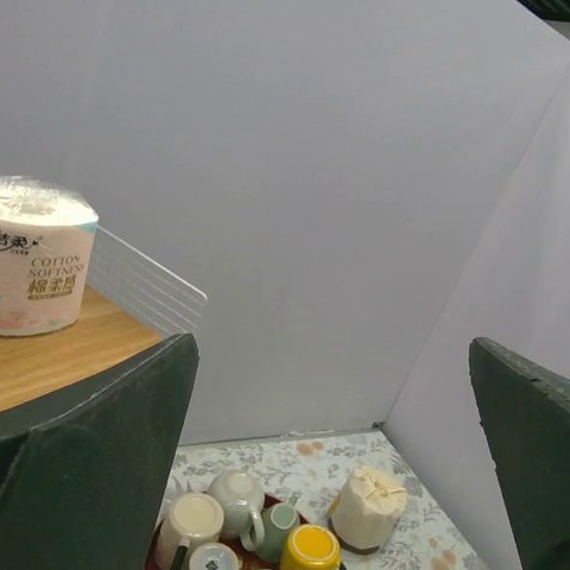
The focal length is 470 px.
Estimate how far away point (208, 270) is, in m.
0.779
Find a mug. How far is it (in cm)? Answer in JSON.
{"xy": [235, 489], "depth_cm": 75.1}
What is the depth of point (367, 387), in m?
1.147
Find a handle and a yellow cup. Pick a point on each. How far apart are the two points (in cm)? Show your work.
Handle: pixel (248, 543), depth: about 74.5 cm
Yellow cup: pixel (312, 546), depth: about 70.2 cm
Gap in the image plane: about 10.7 cm
Depth gap = 74.5 - 70.2 = 4.3 cm
Straight-line distance = sqrt(gap in the image plane^2 + depth gap^2) = sqrt(10.7^2 + 4.3^2) = 11.5 cm
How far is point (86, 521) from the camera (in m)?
0.084
